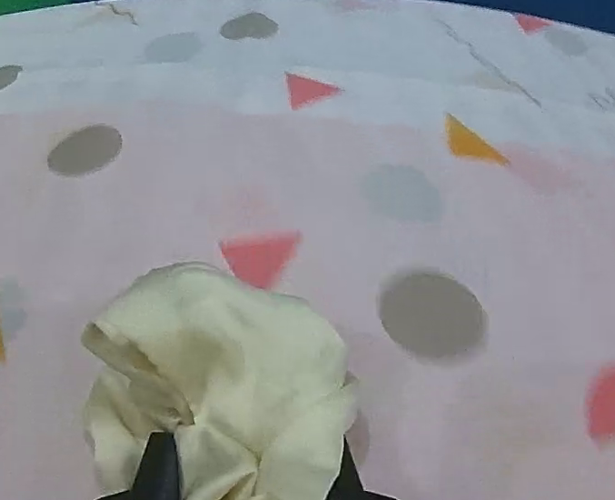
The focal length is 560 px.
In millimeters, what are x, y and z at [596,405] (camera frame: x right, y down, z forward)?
(81, 40, 137)

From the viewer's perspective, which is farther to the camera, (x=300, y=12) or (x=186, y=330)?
(x=300, y=12)

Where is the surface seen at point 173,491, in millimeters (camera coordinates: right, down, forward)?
(-24, 43, 92)

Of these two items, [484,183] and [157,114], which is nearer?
[484,183]

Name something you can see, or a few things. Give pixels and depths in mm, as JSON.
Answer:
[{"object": "cream cloth", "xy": [223, 382], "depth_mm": 107}, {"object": "pink patterned tablecloth", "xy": [522, 202], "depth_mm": 196}]

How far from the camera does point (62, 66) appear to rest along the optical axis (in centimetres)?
26.1

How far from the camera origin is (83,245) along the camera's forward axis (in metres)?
0.171

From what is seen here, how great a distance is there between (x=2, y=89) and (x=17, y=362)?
176 millimetres

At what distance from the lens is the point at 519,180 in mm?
205

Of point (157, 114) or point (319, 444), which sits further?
point (157, 114)

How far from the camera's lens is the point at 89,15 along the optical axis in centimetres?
30.8

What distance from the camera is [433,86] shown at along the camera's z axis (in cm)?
25.2

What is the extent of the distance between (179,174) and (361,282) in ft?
0.262

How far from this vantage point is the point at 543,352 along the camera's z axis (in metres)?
0.149

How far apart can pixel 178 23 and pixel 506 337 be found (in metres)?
0.245

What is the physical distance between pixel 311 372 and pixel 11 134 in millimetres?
187

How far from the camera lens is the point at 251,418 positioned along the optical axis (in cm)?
10.3

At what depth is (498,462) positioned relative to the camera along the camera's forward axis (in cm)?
12.5
